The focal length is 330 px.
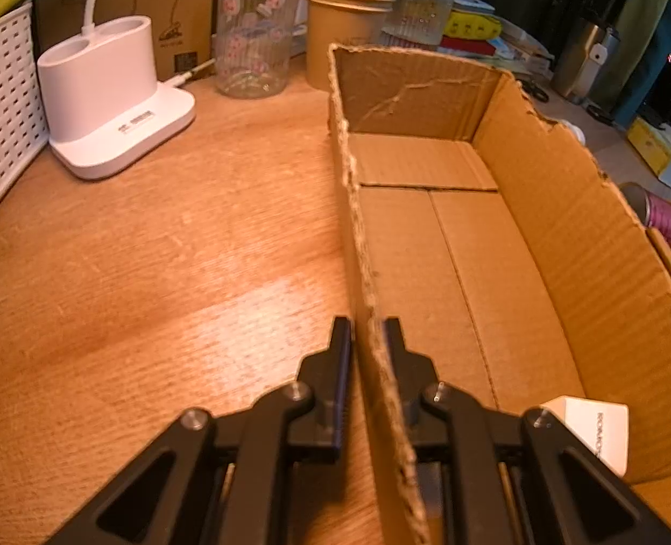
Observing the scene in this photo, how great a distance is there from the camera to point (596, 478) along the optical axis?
0.042 m

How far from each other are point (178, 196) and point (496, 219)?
18.7 cm

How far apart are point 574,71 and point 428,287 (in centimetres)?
49.9

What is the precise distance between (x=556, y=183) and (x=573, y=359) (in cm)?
9.7

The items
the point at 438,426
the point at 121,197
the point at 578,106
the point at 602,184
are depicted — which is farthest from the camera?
the point at 578,106

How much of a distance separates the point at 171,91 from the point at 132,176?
0.289ft

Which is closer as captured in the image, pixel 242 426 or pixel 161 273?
pixel 242 426

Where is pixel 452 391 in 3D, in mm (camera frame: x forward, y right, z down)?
(78, 29, 31)

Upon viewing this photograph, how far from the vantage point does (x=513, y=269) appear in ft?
0.542

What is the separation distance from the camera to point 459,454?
5.9 centimetres

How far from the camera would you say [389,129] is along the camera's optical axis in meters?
0.214

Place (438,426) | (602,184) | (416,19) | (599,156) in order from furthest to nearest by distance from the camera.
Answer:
(599,156) > (416,19) > (602,184) > (438,426)

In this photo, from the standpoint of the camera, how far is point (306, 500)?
97 millimetres

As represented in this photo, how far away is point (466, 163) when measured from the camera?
0.209 metres

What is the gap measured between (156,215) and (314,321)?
0.100m

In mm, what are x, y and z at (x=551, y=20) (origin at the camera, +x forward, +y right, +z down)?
(672, 699, -826)

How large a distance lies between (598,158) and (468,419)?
404mm

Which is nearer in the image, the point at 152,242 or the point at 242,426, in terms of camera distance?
the point at 242,426

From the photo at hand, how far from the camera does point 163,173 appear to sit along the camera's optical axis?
0.171m

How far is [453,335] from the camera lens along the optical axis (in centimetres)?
14.0

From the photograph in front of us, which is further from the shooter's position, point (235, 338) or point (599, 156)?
point (599, 156)

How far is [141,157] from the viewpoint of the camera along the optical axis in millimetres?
176

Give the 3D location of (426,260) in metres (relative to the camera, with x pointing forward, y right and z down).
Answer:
(0.163, 0.046, -0.006)
